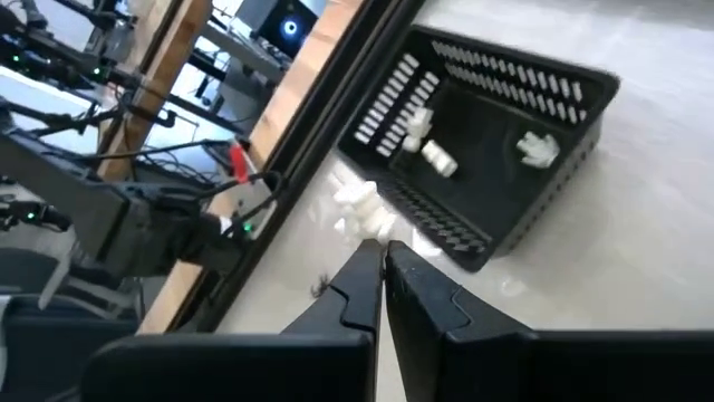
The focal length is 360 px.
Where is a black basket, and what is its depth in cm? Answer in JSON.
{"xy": [502, 93], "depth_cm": 24.2}
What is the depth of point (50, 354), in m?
1.817
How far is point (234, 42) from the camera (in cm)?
123.7
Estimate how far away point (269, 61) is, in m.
1.306
